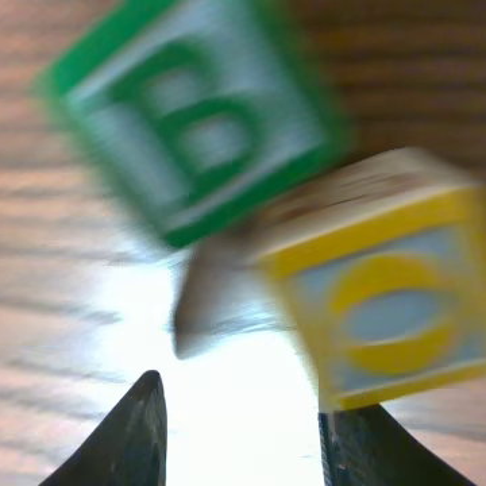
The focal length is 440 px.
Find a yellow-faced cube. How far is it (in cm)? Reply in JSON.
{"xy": [381, 251], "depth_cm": 6.1}
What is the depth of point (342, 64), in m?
0.079
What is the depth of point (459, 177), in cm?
8.3
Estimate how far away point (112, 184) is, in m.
0.061
